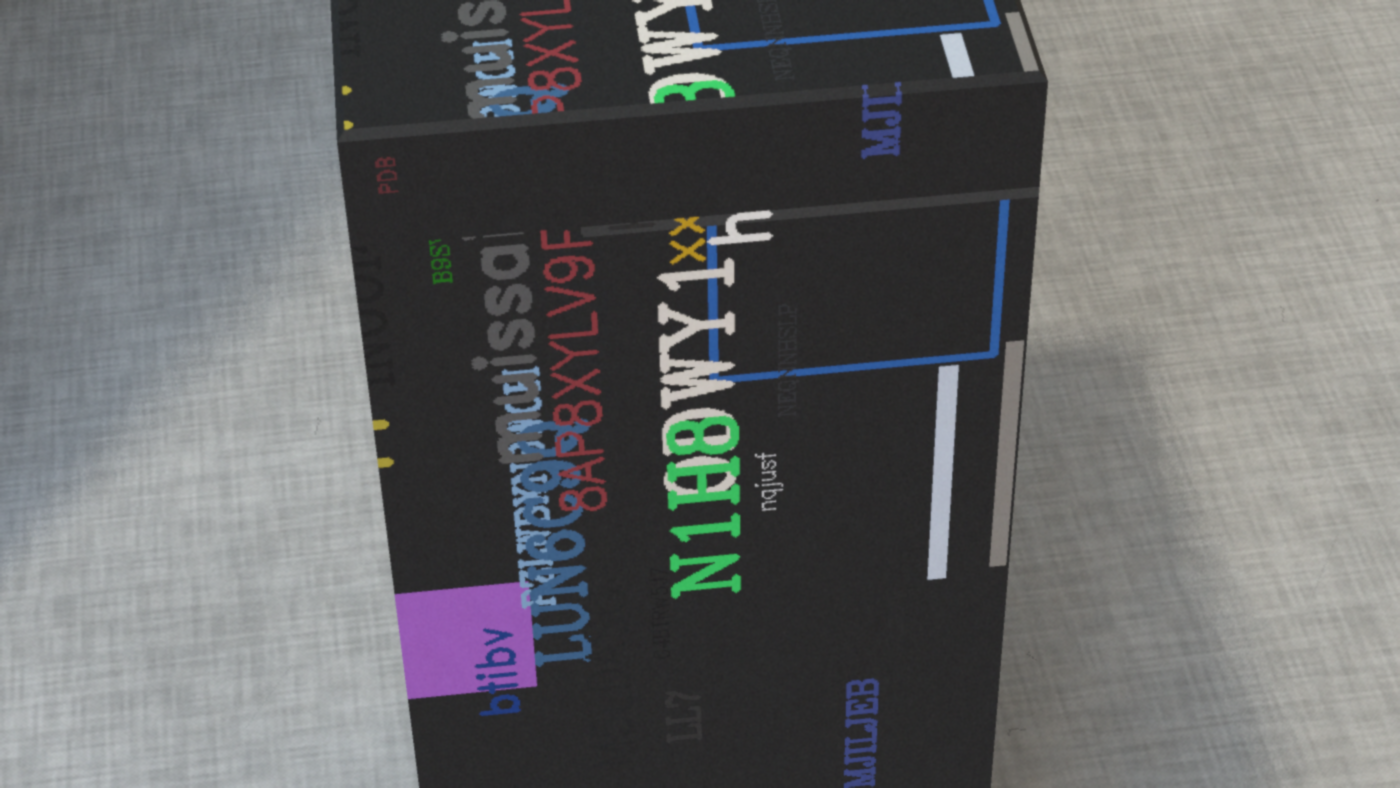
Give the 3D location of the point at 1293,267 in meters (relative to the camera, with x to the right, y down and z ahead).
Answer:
(0.107, -0.023, 0.530)

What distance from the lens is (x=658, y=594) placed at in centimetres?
31.4

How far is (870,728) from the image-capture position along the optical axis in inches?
13.10

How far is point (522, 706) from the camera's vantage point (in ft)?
1.06

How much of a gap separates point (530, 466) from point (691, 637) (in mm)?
32

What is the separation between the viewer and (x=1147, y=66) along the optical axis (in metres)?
0.57

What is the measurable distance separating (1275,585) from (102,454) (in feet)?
0.65

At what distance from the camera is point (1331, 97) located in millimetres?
566

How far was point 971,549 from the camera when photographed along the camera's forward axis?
31.5 centimetres

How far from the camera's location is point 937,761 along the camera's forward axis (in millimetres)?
338

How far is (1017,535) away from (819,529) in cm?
17.7

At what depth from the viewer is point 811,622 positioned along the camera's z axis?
31.9 cm

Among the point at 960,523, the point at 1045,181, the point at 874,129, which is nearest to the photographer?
the point at 874,129

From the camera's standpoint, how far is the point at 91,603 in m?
0.47

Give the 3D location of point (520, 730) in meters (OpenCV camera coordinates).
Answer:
(-0.020, 0.037, 0.326)

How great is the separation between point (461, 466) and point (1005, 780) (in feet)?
0.56

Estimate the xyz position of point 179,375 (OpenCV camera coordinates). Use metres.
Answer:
(-0.091, -0.003, 0.513)

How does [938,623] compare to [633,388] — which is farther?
[938,623]

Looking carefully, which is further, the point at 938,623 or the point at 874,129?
the point at 938,623

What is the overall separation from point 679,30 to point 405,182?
3.0 cm

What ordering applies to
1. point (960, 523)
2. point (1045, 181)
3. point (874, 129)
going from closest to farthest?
1. point (874, 129)
2. point (960, 523)
3. point (1045, 181)

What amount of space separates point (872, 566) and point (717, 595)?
1.7cm
